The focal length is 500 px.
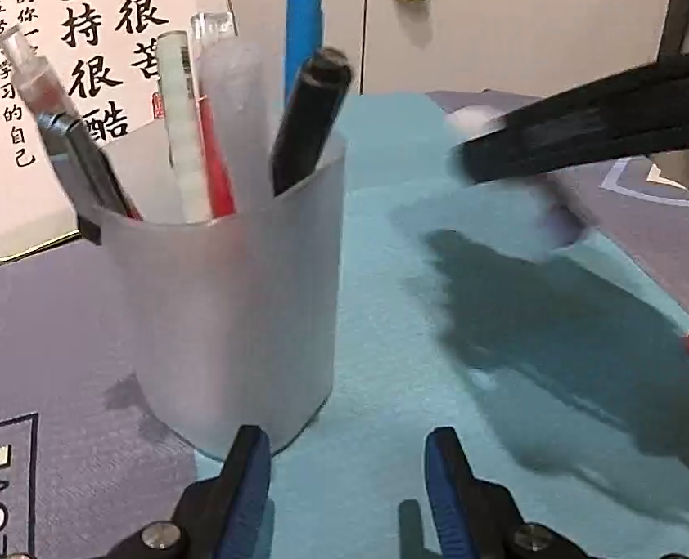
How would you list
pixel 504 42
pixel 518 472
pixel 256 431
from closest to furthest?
pixel 256 431
pixel 518 472
pixel 504 42

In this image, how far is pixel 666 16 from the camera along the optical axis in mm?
653

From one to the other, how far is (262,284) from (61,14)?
0.799 feet

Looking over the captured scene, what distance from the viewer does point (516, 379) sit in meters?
0.192

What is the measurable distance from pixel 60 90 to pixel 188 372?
78 mm

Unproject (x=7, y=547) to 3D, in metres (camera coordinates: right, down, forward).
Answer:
(-0.113, 0.086, 0.121)

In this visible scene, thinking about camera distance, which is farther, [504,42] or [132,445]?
[504,42]

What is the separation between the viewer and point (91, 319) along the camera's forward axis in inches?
8.23

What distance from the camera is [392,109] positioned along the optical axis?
1.403 feet

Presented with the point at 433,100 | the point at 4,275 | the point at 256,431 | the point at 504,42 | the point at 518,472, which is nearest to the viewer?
the point at 256,431

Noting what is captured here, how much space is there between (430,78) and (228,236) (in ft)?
2.070

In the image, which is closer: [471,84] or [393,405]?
[393,405]

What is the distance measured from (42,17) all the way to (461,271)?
0.911ft

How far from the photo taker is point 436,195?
30.4cm

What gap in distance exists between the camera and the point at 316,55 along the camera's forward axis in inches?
3.56

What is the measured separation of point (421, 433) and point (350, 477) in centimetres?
3.1

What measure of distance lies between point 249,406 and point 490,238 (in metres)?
0.181

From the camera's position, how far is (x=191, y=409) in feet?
0.456

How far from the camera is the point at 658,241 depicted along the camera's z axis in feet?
0.925

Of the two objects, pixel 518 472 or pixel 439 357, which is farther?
pixel 439 357

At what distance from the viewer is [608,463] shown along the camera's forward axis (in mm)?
158

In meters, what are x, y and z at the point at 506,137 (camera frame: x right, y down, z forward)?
(0.041, -0.037, 0.120)

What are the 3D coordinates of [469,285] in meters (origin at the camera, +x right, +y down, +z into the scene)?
(0.060, 0.003, 0.237)
